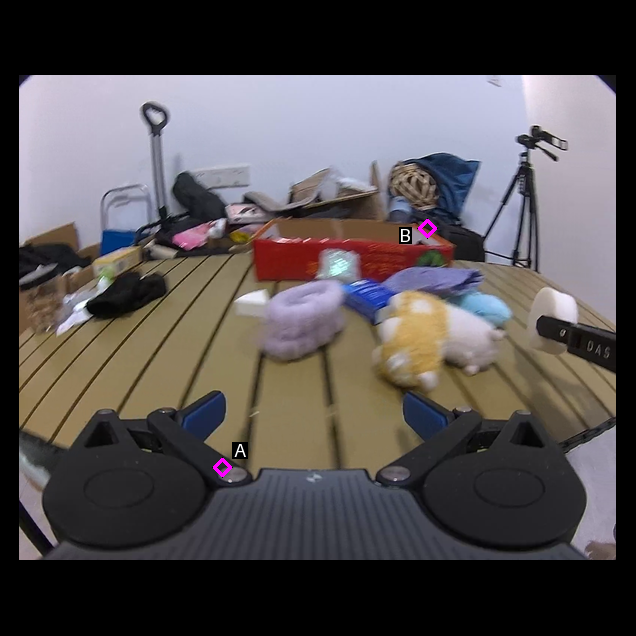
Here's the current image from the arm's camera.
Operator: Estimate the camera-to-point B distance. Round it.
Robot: 26 in
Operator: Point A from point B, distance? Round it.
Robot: 29 in
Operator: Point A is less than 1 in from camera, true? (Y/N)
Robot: N
